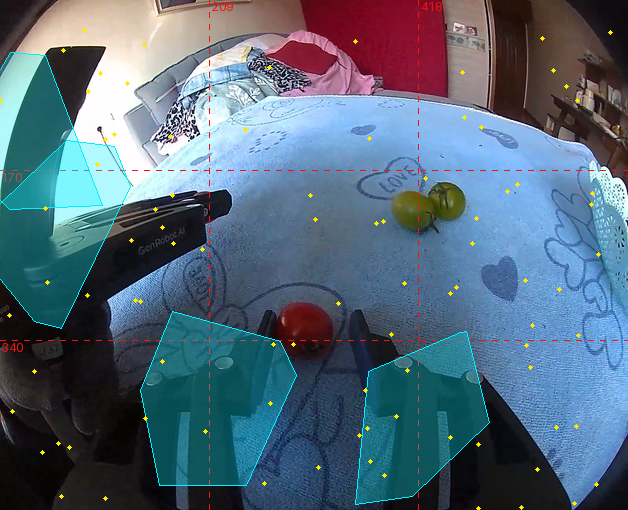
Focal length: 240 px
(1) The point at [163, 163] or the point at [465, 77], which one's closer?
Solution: The point at [163, 163]
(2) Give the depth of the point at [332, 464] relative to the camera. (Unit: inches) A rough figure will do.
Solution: 3 inches
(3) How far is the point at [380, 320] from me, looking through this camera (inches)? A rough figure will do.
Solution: 5 inches
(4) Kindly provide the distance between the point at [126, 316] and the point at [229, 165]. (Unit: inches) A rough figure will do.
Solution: 8 inches
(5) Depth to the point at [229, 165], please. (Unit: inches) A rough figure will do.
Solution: 11 inches
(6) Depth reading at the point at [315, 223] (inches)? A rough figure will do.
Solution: 7 inches
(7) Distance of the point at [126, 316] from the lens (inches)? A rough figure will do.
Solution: 6 inches
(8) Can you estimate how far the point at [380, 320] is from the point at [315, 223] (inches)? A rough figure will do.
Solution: 4 inches
